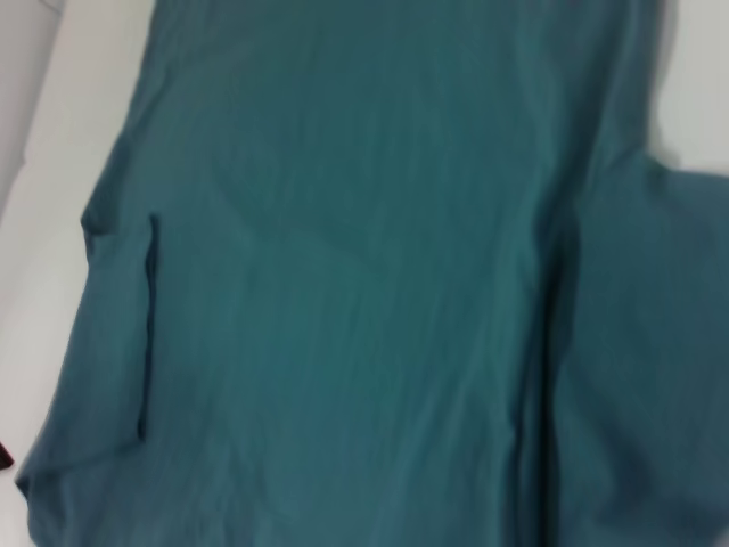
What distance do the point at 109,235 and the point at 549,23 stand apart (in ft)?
1.388

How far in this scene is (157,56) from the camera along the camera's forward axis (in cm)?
67.3

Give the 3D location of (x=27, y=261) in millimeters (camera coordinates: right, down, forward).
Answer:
(-370, -17, 751)

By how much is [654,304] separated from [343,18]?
308 mm

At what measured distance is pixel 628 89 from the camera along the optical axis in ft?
0.992

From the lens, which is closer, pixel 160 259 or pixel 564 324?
pixel 564 324

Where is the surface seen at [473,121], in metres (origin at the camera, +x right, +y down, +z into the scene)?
(0.053, -0.081, 0.362)

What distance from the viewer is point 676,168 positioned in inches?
11.30

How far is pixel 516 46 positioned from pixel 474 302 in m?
0.135

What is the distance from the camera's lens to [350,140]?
431 millimetres

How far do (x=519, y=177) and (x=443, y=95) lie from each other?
0.271 ft

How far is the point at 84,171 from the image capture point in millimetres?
719

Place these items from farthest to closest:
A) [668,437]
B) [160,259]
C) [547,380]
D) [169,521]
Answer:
[160,259] > [169,521] > [547,380] > [668,437]

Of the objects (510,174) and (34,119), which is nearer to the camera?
(510,174)

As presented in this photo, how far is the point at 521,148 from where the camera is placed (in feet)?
1.092

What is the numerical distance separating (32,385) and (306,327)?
0.374 meters

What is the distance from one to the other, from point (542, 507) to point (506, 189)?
5.72 inches

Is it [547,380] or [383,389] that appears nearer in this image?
[547,380]

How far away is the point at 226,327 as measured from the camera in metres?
0.461

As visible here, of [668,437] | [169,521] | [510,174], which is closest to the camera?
[668,437]

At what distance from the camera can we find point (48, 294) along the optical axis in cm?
68.6

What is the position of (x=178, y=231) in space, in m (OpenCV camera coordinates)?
(-0.152, -0.035, 0.545)

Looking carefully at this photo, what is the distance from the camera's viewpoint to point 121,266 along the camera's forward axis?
58.3 centimetres
